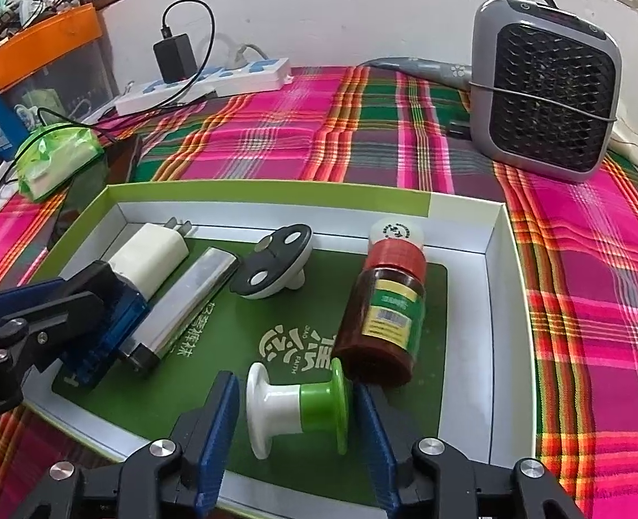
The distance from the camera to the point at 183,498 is 5.8 centimeters.
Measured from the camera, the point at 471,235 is 16.5 centimeters away.
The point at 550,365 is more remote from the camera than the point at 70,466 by 7.1 centimeters.
